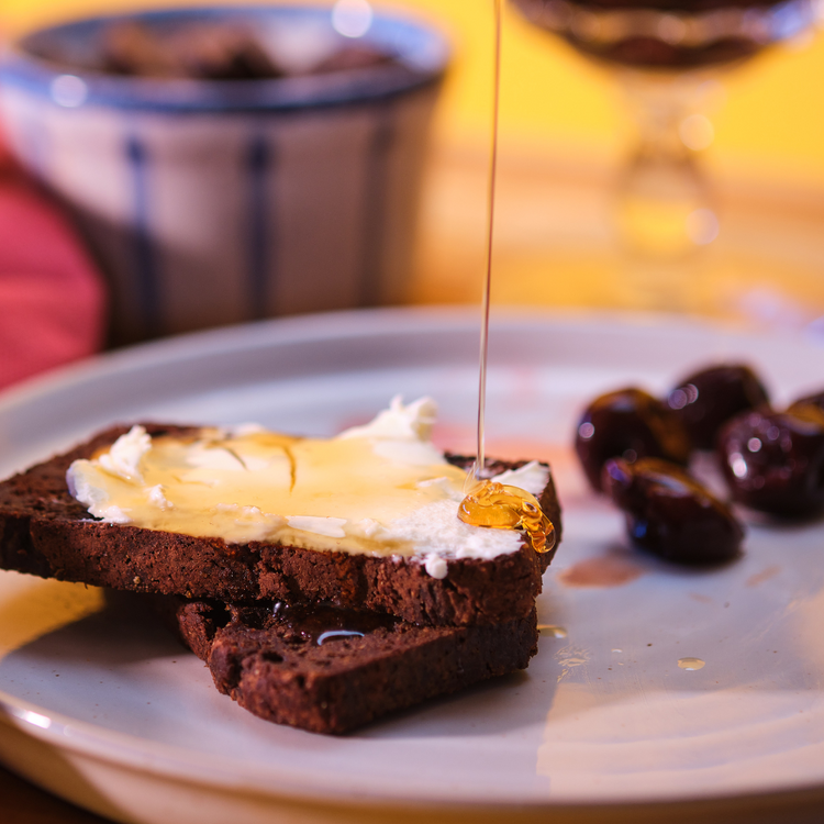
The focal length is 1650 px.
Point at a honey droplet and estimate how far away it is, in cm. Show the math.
Location: (508, 513)
Opposite edges: (467, 496), (554, 533)
Apparent size = √((554 - 467)² + (533 - 496)²) = 95 px
Actual size ≈ 1.6 cm
Distance = focal length × actual size / apparent size = 1650 × 1.6 / 95 = 27.8 cm
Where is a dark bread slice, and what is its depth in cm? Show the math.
Location: (340, 661)
Opposite edges: (181, 638), (524, 665)
Apparent size = √((524 - 181)² + (665 - 638)²) = 344 px
Actual size ≈ 5.7 cm
Distance = focal length × actual size / apparent size = 1650 × 5.7 / 344 = 27.3 cm
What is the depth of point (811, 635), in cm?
30.0
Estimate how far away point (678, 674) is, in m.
0.286
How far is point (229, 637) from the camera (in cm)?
27.6
